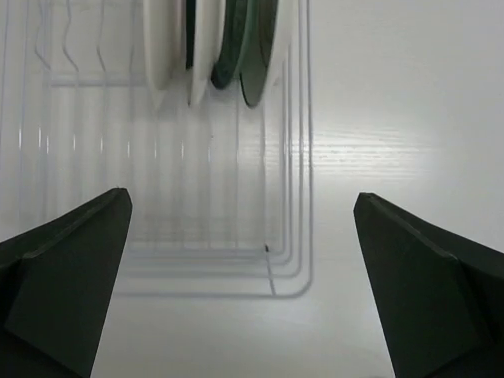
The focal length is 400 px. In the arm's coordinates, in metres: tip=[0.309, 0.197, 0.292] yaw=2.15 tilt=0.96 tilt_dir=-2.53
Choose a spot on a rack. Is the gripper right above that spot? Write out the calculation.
Rack: at (219, 294)
Spot straight below the gripper: (251, 188)
Offset right in the image ≈ -0.037 m
Offset up in the image ≈ -0.121 m
Image right, in the arm's axes = (cos(yaw), sin(yaw)) = (cos(2.15), sin(2.15)) = (-0.547, 0.837)
Image up, in the arm's axes = (-sin(yaw), cos(yaw)) = (-0.837, -0.547)
Move = offset right × image right + offset up × image up = -0.037 × (-0.547, 0.837) + (-0.121) × (-0.837, -0.547) = (0.122, 0.035) m
New position = tip + move = (0.309, 0.197) + (0.122, 0.035) = (0.431, 0.232) m
Length of the move = √(0.122² + 0.035²) = 0.127 m
Lined up (within 0.02 m)? 0.127 ≥ 0.02, so no
